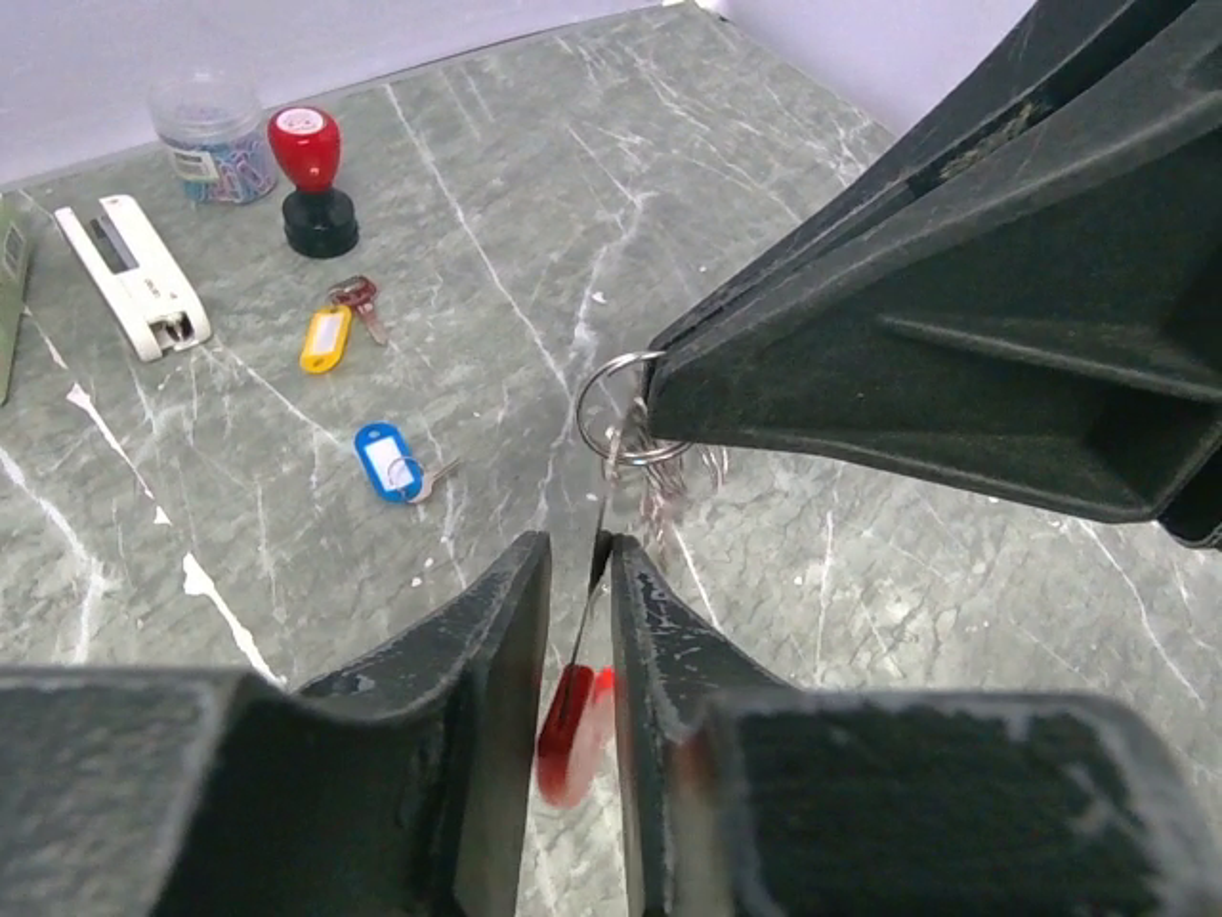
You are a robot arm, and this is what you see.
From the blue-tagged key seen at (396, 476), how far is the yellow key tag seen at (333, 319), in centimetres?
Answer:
The blue-tagged key seen at (396, 476) and the yellow key tag seen at (333, 319) sit about 10.7 centimetres from each other.
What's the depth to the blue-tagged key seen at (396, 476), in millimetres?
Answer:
Measured from the camera, the blue-tagged key seen at (396, 476) is 356 millimetres away.
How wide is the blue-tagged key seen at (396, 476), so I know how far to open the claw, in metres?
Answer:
To fit around the blue-tagged key seen at (396, 476), the fingers should spread 0.023 metres.
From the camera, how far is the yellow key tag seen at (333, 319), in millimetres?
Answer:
The range from the camera to the yellow key tag seen at (333, 319) is 402 millimetres.
